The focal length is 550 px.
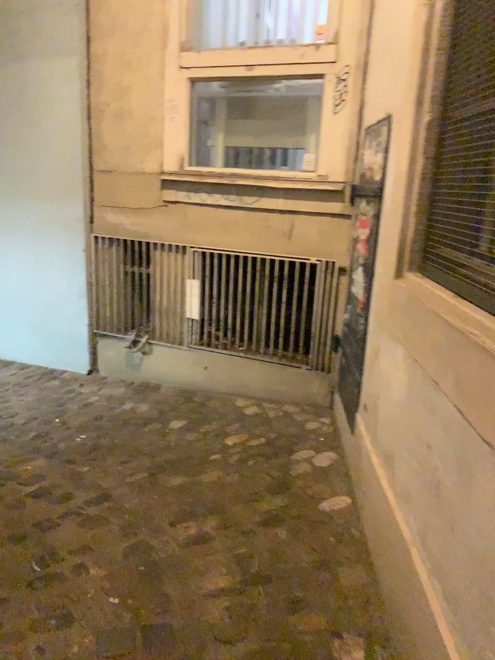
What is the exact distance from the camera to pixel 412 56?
1693 mm

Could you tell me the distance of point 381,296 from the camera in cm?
197

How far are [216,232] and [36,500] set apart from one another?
1.60 metres

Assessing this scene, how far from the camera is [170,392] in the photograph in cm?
320

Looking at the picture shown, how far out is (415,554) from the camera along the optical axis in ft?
4.42

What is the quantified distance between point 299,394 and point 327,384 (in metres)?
0.17

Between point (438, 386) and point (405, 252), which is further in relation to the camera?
point (405, 252)

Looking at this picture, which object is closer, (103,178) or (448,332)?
(448,332)

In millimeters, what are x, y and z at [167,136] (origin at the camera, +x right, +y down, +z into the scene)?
(-427, -1008, 2955)

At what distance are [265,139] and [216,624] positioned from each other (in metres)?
2.34

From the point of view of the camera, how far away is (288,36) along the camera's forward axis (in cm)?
278

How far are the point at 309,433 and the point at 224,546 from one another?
0.92 m

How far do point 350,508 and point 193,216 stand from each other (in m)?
1.74

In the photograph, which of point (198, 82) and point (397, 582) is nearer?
point (397, 582)

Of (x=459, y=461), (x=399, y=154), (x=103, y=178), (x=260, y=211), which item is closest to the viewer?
(x=459, y=461)

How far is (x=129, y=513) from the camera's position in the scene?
80.7 inches

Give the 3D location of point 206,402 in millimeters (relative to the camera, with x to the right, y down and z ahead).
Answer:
(-225, 444, 3047)

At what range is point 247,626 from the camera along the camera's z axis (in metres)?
1.54

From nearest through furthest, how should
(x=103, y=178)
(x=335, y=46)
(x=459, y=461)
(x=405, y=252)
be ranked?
(x=459, y=461), (x=405, y=252), (x=335, y=46), (x=103, y=178)

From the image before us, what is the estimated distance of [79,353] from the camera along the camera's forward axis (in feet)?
11.7

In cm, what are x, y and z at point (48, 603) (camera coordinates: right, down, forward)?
(-58, 82, 159)

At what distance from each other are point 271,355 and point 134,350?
2.94 ft

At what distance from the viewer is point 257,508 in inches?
82.2
